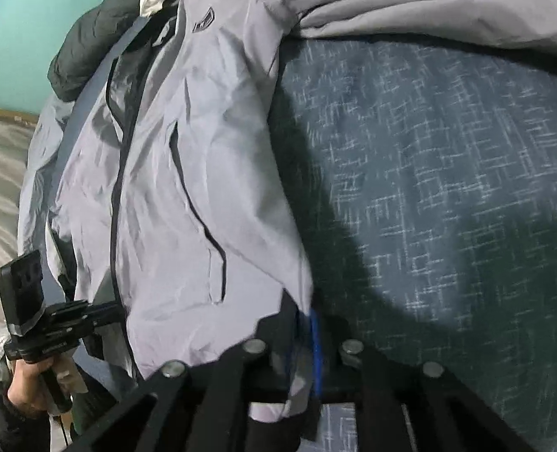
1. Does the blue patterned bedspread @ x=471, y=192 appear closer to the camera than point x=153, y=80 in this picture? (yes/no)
Yes.
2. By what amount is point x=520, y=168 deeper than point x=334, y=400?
2.3 centimeters.
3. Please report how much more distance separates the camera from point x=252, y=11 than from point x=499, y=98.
7.1 centimeters.
